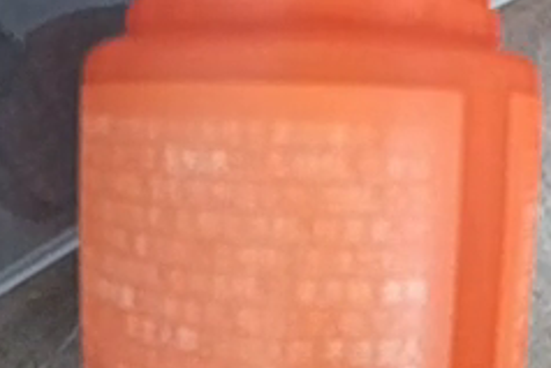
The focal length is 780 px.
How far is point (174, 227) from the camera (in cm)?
6.8
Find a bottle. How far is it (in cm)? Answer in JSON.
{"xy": [313, 130], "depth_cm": 6.5}
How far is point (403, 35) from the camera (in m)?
0.069
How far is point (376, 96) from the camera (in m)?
0.065
